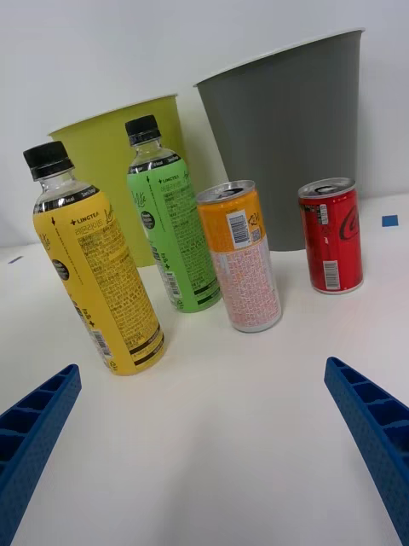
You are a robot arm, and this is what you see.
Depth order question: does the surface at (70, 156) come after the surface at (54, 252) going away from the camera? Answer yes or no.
Yes.
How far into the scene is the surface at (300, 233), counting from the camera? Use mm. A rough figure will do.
430 millimeters.
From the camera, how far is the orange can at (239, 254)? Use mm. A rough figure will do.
279 millimeters.
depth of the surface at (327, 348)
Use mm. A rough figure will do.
275 millimeters.
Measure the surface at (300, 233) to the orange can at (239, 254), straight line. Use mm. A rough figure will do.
182 millimeters.
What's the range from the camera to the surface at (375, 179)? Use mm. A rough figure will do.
522 millimeters.
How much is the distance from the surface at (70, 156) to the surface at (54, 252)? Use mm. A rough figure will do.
265 millimeters.
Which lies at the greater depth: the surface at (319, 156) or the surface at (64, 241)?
The surface at (319, 156).
